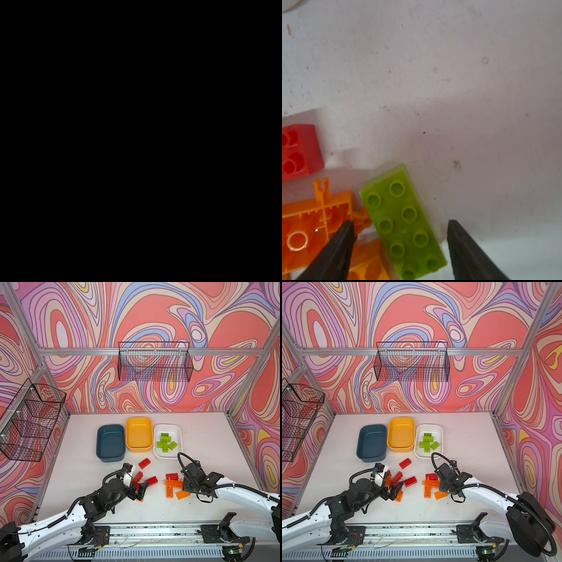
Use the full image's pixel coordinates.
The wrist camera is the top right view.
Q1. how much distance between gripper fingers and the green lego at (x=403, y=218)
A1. about 0.7 cm

